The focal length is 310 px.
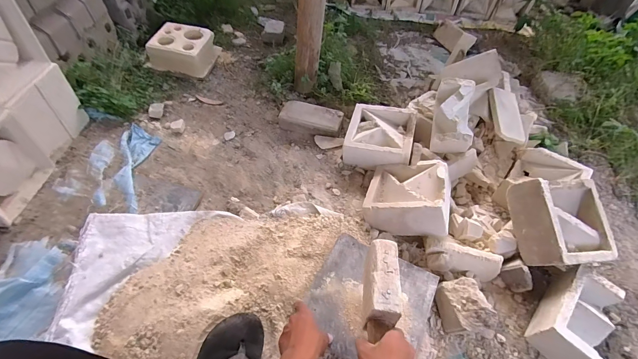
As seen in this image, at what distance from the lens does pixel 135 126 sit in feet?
3.42

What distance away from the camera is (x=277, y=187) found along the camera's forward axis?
3.020 ft

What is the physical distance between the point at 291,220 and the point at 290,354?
385mm

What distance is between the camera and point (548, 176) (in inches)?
37.77

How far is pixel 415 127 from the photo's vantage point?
102.9 cm

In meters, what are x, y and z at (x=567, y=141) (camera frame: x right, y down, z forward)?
(0.874, -0.134, 1.084)

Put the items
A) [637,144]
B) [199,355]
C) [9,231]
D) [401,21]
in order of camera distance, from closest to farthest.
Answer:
1. [199,355]
2. [9,231]
3. [637,144]
4. [401,21]

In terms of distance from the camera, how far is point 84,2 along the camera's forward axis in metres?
1.08

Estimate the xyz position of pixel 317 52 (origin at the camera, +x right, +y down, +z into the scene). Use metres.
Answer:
(-0.004, -0.456, 1.109)

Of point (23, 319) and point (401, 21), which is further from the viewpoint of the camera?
point (401, 21)

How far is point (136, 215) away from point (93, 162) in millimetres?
261

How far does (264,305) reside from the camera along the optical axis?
633mm

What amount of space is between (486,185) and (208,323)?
857 mm

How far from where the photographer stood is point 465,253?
0.73 meters

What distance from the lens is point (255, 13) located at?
169.3 centimetres

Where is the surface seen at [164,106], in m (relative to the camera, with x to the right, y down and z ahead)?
(-0.564, -0.266, 1.133)

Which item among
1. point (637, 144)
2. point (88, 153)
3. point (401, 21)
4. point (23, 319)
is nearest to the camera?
point (23, 319)

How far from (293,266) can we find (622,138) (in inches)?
48.38

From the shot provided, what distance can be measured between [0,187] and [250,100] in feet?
2.45

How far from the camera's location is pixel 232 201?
34.87 inches

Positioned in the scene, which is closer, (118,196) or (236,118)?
(118,196)

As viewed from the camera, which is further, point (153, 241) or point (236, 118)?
point (236, 118)

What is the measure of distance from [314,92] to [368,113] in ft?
0.87
